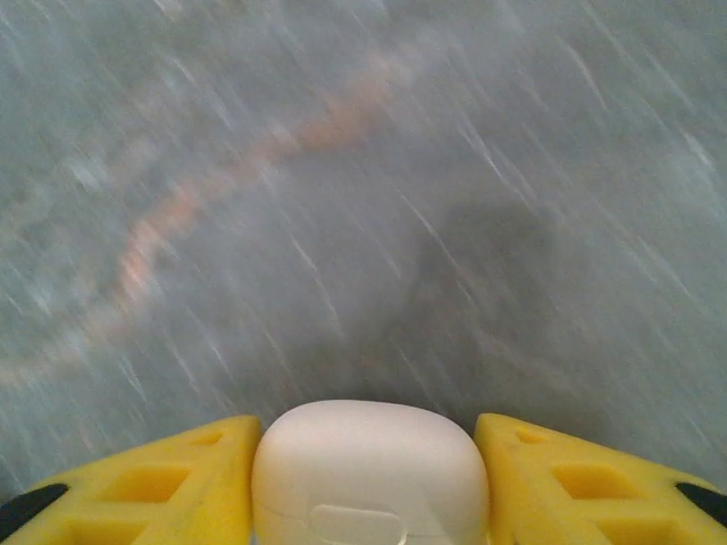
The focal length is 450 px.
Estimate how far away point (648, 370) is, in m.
0.086
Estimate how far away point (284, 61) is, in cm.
10.2
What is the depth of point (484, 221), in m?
0.092
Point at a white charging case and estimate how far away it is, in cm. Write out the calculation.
Pixel: (369, 471)
Endpoints: (253, 472), (485, 472)
Span in pixels = 485 − 253 = 232 px
Real span ≈ 4.2 cm
Depth = focal length × real span / span in pixels = 450 × 4.2 / 232 = 8.1 cm
